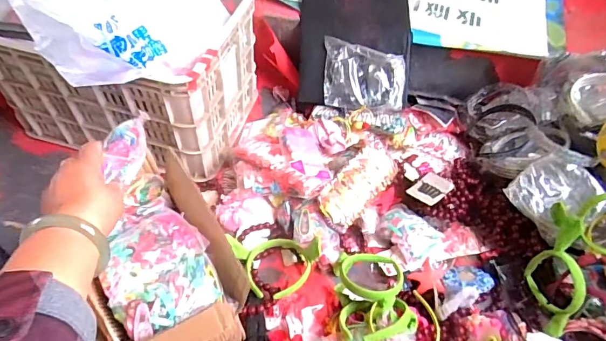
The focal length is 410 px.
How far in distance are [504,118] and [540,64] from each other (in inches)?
6.52

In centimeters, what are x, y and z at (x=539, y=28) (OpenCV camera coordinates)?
(63.7, -38.0, 111.3)

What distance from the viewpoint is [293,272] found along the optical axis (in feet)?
2.722

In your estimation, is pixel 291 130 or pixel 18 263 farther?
pixel 291 130

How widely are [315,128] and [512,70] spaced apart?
0.537m

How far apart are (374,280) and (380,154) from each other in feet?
0.952

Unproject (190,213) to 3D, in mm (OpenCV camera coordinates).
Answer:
(-172, 66, 631)

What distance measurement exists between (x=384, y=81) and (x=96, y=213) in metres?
0.780

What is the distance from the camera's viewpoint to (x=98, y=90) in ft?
2.620

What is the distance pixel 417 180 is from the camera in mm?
926

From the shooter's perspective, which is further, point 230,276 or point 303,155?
point 303,155

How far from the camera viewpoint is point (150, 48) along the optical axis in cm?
72.2

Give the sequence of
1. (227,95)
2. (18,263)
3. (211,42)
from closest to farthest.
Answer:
1. (18,263)
2. (211,42)
3. (227,95)

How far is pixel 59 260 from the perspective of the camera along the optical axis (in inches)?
13.25

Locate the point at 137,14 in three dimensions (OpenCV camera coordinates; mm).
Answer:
(-291, -274, 726)

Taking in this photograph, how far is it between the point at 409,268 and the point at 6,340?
699 millimetres

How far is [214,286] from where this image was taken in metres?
0.558

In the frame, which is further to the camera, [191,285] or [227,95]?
[227,95]

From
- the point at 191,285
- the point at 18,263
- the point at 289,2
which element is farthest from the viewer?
the point at 289,2

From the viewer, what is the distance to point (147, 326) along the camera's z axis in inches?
20.05

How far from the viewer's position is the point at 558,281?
792 millimetres

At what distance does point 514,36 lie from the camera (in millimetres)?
1085

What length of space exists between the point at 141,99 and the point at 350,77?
49.4cm
